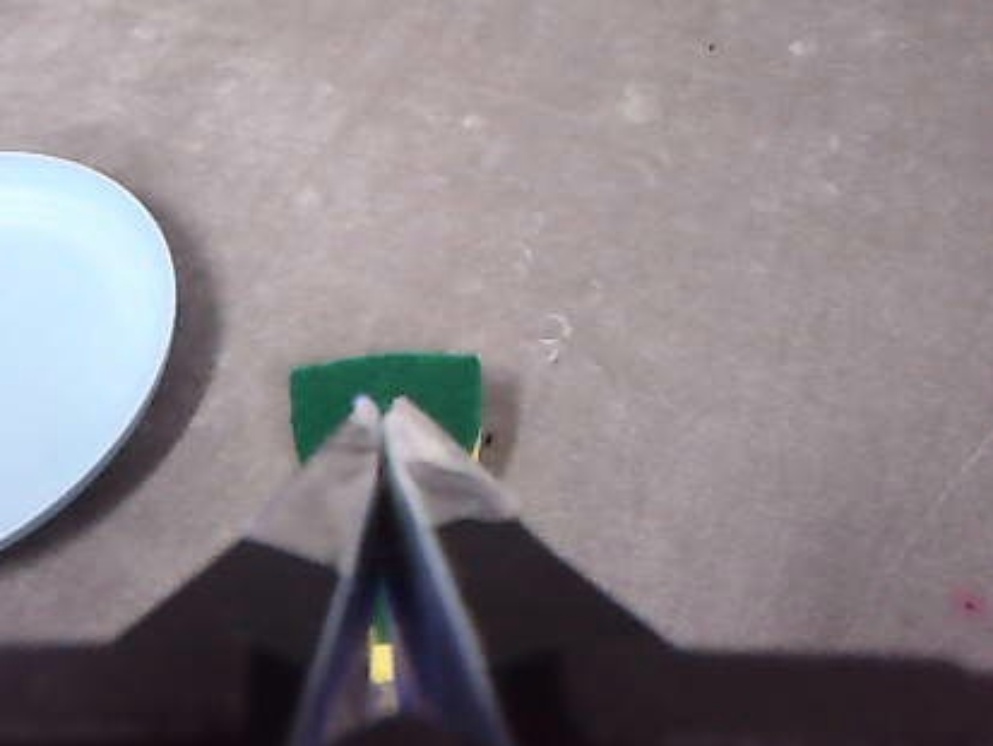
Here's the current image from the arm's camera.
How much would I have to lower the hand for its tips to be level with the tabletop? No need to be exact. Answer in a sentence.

I'd estimate 0.23 metres.

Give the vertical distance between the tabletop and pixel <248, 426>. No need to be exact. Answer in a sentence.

Its height is 0.00 metres.

